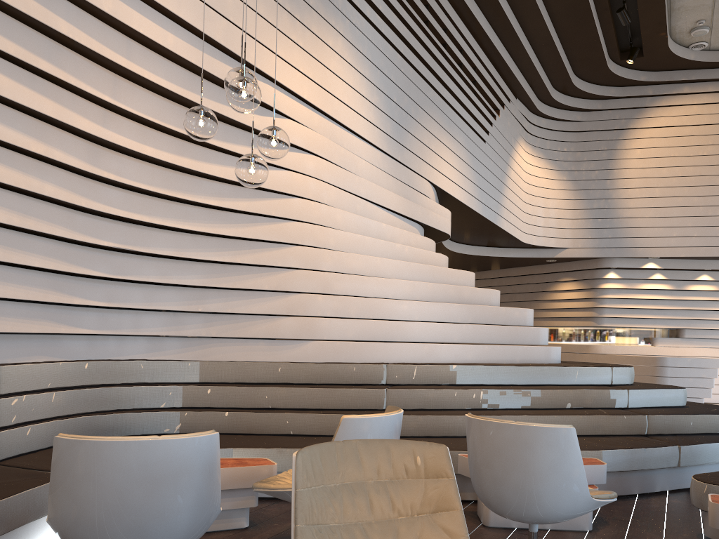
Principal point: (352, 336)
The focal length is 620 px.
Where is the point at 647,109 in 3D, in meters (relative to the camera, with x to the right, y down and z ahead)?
(5.34, -4.09, 11.18)

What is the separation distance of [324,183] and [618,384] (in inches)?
127

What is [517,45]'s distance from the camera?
29.5ft

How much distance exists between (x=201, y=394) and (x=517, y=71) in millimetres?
7782

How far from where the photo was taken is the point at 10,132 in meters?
2.94

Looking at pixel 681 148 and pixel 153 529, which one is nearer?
pixel 153 529

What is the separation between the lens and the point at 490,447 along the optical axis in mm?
2800

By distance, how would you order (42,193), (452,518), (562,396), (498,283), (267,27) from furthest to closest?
1. (498,283)
2. (562,396)
3. (267,27)
4. (42,193)
5. (452,518)

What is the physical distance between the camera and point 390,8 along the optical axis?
238 inches

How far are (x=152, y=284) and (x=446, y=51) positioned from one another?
493cm

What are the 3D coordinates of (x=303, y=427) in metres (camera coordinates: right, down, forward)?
(-0.36, 0.67, 4.52)

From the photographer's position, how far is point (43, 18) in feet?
9.39

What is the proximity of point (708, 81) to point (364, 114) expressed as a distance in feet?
28.0

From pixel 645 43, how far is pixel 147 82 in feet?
30.4

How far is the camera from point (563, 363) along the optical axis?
19.1 ft

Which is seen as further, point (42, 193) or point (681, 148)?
point (681, 148)

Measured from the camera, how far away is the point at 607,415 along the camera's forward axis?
4.94 m

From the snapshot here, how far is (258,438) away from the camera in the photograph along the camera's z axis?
440cm

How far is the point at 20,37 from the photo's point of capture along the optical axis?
2.84m

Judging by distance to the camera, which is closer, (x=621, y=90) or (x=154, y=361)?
(x=154, y=361)

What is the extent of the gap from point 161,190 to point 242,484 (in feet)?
6.23

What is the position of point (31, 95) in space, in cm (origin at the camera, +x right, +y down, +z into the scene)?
(-154, -115, 296)

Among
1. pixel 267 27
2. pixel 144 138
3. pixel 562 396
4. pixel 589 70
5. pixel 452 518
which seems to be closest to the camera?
pixel 452 518
